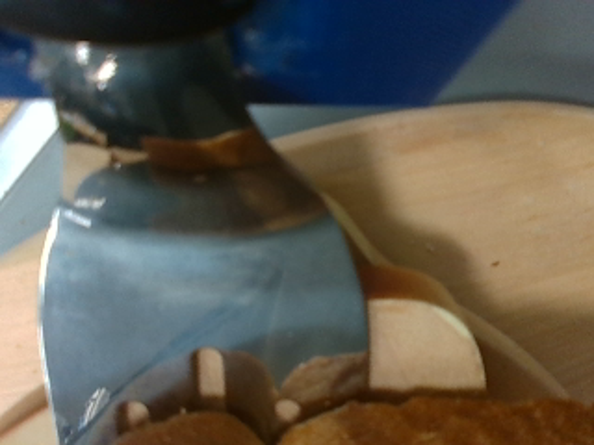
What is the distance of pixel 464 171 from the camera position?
4.06 inches

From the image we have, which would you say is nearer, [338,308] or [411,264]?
[338,308]

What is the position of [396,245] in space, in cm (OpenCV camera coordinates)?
(1.7, 0.5, 10.5)

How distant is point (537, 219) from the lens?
105mm

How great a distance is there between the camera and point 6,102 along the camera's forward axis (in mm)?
118

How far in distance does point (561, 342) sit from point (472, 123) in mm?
47

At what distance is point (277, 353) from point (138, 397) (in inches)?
0.76

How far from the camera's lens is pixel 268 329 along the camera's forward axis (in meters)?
0.074

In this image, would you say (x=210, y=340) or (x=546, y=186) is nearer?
(x=210, y=340)

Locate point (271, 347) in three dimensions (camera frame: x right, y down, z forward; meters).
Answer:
(-0.004, 0.017, 0.074)

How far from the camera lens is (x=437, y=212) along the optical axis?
4.11 inches

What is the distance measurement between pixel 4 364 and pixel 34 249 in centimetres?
2.4

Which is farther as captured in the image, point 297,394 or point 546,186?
point 546,186

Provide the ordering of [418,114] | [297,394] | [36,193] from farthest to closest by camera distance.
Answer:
[36,193]
[418,114]
[297,394]

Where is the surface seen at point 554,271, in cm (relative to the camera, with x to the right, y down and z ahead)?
(4.7, 1.0, 10.8)

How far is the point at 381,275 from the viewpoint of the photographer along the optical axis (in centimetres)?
7.9

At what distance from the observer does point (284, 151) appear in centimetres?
10.1

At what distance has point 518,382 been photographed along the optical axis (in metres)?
0.094

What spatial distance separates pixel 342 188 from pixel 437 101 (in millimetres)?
31

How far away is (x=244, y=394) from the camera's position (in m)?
0.074

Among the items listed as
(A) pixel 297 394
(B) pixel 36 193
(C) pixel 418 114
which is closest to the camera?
(A) pixel 297 394
